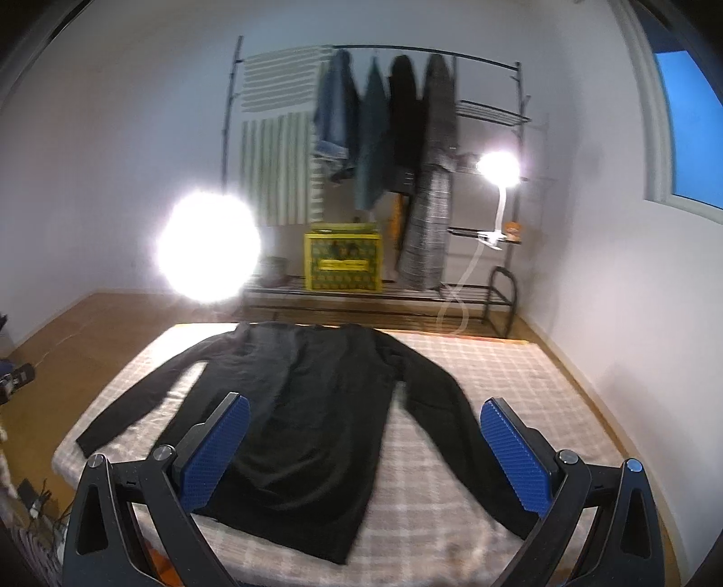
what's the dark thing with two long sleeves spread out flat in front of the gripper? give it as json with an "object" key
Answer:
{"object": "long-sleeved top"}
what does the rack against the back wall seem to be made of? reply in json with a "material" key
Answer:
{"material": "metal"}
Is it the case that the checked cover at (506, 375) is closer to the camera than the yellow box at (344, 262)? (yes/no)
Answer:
Yes
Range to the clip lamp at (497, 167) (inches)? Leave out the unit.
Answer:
31.1
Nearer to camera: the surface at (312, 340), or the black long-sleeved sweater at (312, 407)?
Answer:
black long-sleeved sweater at (312, 407)
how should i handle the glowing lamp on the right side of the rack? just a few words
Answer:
hold the clip, avoid the hot bulb
